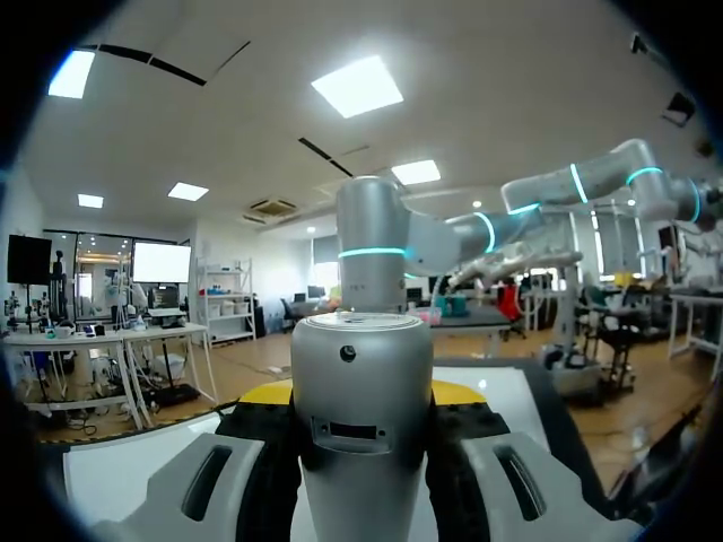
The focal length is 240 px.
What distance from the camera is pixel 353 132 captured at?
2.195m

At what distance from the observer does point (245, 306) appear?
182.60 inches

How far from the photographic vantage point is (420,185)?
11.964ft

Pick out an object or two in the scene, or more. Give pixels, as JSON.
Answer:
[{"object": "probe", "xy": [362, 395]}]

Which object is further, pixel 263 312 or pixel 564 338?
pixel 263 312

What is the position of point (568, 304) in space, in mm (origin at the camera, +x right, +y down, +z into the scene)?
(1781, 222, 1551)

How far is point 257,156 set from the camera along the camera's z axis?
7.841ft

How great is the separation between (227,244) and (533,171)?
19.556 feet

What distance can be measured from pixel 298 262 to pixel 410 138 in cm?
478.0

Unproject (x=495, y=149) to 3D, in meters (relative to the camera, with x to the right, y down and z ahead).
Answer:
(1.615, -1.635, 2.378)

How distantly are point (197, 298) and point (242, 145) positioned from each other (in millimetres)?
3273

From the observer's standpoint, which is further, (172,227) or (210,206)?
(172,227)

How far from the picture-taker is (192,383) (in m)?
1.983

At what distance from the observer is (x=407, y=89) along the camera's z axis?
5.088 feet

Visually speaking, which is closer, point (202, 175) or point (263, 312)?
point (202, 175)

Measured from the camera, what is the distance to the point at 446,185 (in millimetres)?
3596

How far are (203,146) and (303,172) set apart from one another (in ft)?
4.692

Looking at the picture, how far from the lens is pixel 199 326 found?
1.687 m
